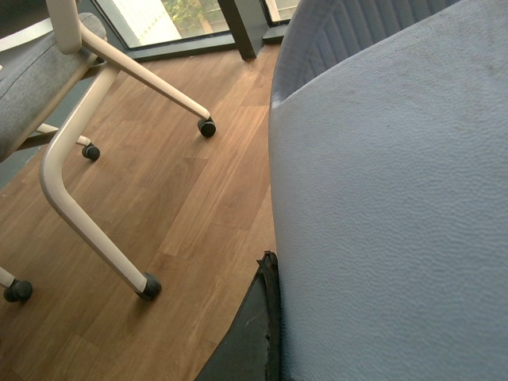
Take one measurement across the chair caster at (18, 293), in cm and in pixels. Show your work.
Physical size ≈ 5.8 cm
Opposite edges: (18, 280), (18, 301)
Size in pixels = 301 - 280 = 21 px
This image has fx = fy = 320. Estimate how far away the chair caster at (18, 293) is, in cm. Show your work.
Distance = focal length * physical size / size in pixels = 320 * 5.8 / 21 = 88.4 cm
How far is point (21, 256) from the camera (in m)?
1.053
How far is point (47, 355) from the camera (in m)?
0.778
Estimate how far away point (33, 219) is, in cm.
115.9
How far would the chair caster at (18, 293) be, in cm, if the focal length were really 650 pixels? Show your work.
Distance = focal length * physical size / size in pixels = 650 * 5.8 / 21 = 179.5 cm
